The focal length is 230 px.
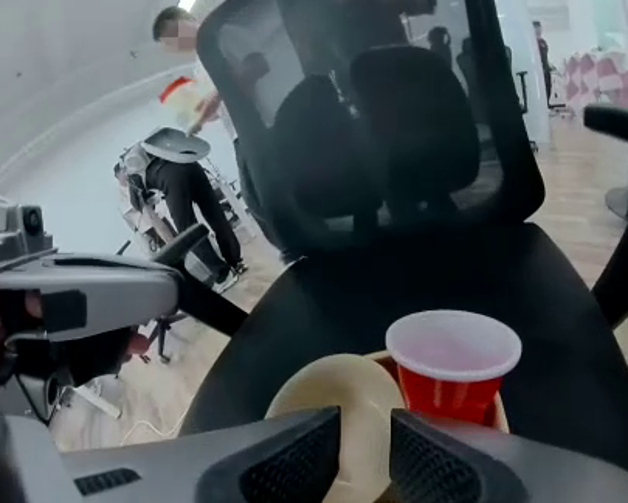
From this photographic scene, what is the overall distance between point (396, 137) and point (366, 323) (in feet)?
0.881

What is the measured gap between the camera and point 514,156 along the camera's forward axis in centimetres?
24.5

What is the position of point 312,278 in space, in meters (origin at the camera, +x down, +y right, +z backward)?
(0.049, -0.004, -0.435)

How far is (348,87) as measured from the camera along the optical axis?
0.326 meters

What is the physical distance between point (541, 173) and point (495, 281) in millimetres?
1805

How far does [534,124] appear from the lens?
159.8 centimetres

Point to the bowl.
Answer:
(363, 393)

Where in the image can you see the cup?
(450, 360)

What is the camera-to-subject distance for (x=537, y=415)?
9.5 centimetres

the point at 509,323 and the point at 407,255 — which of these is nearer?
the point at 509,323

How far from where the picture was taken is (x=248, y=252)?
2606 millimetres

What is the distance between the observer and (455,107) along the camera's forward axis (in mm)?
264

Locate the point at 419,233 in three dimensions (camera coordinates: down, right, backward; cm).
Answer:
(-3.6, 18.1, -38.7)

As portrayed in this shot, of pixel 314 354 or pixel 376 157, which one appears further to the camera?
pixel 376 157

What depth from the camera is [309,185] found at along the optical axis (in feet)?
1.407

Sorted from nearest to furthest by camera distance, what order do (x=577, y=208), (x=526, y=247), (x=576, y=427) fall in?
(x=576, y=427), (x=526, y=247), (x=577, y=208)

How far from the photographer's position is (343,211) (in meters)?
0.428

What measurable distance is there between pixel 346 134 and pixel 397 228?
0.177 m

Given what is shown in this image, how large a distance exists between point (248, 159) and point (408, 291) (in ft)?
1.248
